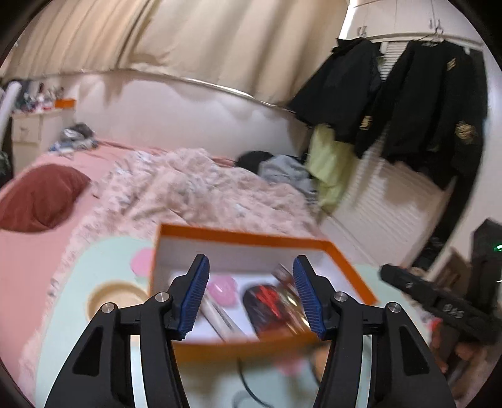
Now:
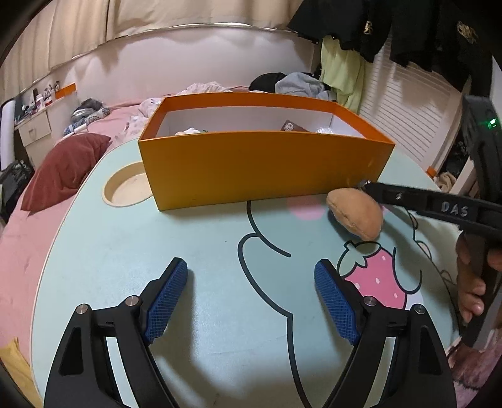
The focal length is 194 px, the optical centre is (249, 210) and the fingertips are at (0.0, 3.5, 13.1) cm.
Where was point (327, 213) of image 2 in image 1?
[311, 368]
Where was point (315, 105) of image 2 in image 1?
[308, 244]
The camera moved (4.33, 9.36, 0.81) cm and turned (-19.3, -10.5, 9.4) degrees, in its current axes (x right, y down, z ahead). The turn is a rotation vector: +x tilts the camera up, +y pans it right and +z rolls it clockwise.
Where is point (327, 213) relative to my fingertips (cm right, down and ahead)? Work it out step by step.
Same point in image 1: (311, 368)
Lens distortion: too large to triangulate
Estimated depth ≈ 16.9 cm
Right of the camera ≈ 7.2 cm
Down from the camera ≈ 0.3 cm
From the fingertips = (right, down, depth) − fingertips = (7.2, 0.3, 16.9) − (0.0, 3.5, 13.1) = (7.2, -3.2, 3.8) cm
Would the fingertips close on that exact spot? no
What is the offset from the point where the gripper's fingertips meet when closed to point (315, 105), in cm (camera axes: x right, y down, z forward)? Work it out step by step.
Same point in image 1: (308, 244)
Lens distortion: too large to triangulate
Estimated depth ≈ 23.1 cm
Right of the camera ≈ 9.3 cm
Down from the camera ≈ -14.6 cm
From the fingertips = (right, down, depth) − fingertips = (9.3, -14.6, 23.1) − (0.0, 3.5, 13.1) = (9.3, -18.1, 10.0) cm
Would the fingertips close on that exact spot? no
